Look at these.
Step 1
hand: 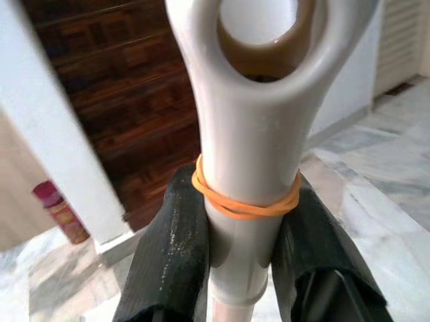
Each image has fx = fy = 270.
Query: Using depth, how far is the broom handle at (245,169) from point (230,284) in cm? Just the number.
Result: 4.8
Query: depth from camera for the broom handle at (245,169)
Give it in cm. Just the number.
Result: 5.7
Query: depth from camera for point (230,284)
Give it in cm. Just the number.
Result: 8.7
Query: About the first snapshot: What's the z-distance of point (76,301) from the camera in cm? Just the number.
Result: 97.2
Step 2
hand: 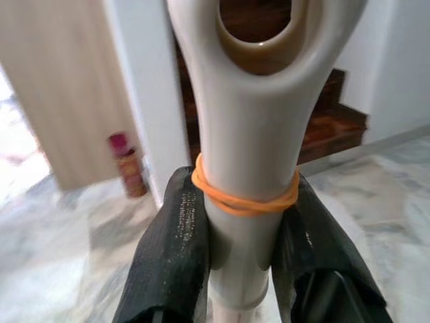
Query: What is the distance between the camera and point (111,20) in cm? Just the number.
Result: 81.4
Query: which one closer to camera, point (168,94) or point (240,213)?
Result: point (240,213)
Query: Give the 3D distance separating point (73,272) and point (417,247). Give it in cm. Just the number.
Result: 118.7
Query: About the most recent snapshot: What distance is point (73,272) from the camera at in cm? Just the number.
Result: 96.7
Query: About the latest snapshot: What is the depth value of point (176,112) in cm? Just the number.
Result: 91.7
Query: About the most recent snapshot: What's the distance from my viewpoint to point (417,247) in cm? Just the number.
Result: 92.1
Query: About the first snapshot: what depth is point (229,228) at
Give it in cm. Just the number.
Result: 6.7
